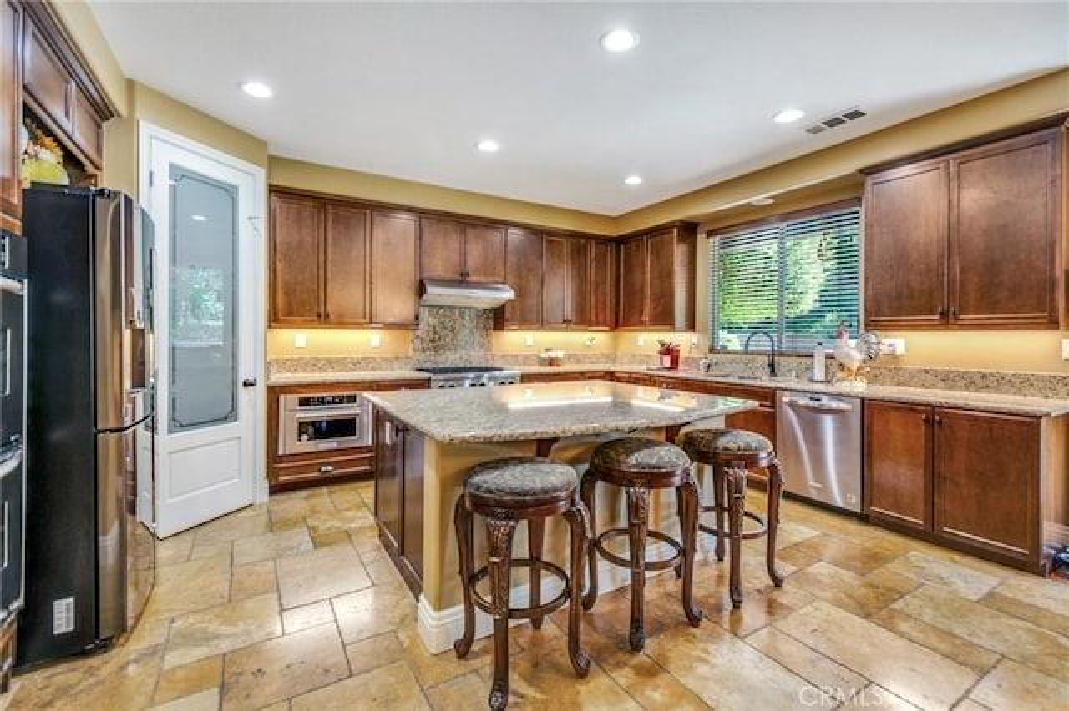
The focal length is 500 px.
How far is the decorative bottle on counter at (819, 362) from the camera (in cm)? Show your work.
Endpoints: (819, 341), (819, 382)
Physical size: about 32.4 cm
Size in the image = 382 - 341 = 41 px
Distance from the camera = focal length * physical size / size in the image = 500 * 32.4 / 41 = 395.1 cm
